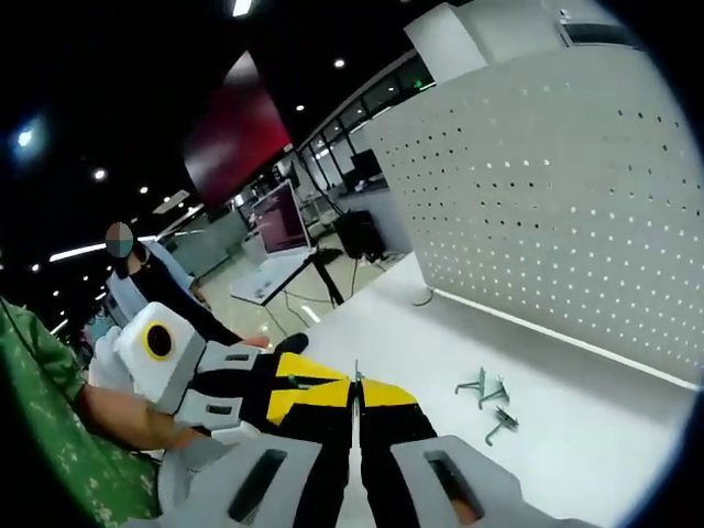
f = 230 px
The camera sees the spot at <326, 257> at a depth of 3.55m.
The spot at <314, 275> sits 3.24m from the camera.
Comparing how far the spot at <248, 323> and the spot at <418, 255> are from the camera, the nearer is the spot at <418, 255>.
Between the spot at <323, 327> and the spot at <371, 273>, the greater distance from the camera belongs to the spot at <371, 273>.
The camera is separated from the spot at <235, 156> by 0.57m.
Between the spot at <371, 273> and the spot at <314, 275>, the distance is 1.05m.
